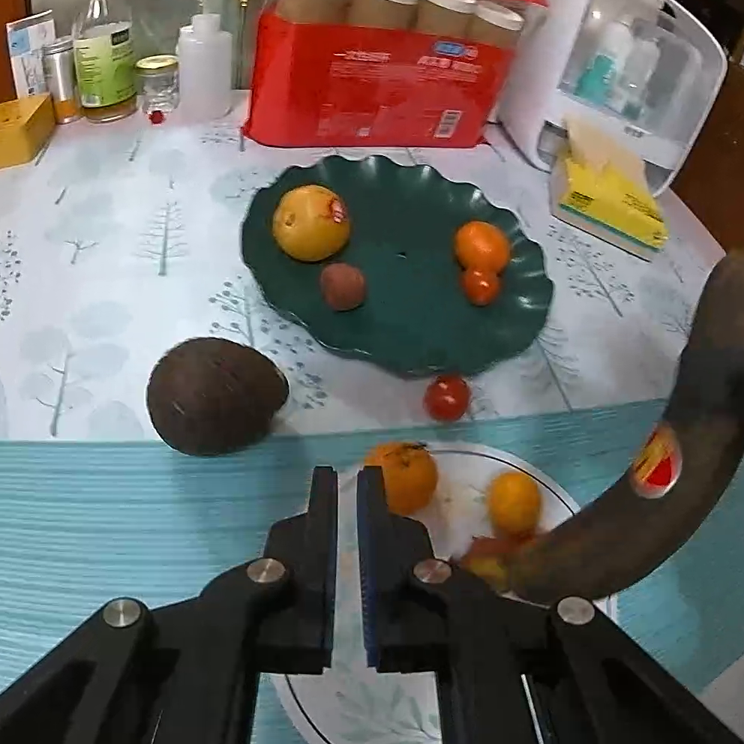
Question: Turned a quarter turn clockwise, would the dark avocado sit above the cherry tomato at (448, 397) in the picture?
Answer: Yes.

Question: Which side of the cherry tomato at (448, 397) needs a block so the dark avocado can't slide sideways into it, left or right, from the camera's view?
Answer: Left.

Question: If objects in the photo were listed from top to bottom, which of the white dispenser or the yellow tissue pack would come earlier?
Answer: The white dispenser.

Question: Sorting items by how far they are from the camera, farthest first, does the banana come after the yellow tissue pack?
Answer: Yes.

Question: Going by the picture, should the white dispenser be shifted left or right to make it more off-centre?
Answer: Right.

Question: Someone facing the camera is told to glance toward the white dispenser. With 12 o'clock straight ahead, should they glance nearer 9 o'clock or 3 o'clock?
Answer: 9 o'clock.

